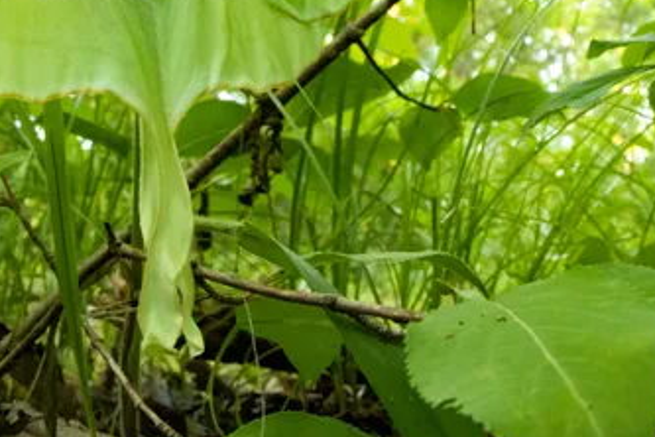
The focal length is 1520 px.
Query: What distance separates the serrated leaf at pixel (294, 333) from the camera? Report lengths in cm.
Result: ~27 cm
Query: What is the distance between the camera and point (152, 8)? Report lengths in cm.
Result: ~25 cm
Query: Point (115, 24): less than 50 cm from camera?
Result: yes
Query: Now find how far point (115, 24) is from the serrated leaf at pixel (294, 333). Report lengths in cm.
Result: ~7 cm
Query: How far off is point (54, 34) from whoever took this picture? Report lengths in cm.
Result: ~24 cm
